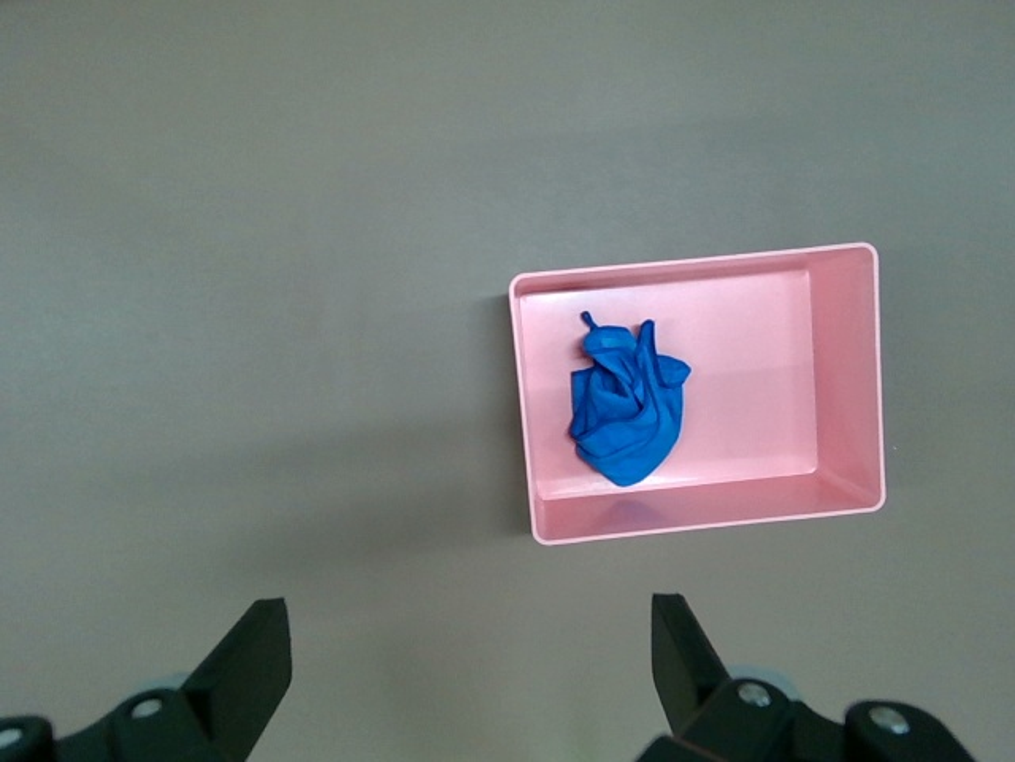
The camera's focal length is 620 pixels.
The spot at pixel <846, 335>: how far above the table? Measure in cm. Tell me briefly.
It's 5.3 cm up.
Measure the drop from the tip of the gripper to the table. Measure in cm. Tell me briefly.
The tips are 47.1 cm up.
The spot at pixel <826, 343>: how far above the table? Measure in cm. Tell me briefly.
It's 2.2 cm up.
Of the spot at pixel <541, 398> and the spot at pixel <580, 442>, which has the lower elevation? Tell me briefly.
It's the spot at pixel <541, 398>.
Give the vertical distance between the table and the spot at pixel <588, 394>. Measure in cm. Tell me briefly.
It's 2.5 cm up.
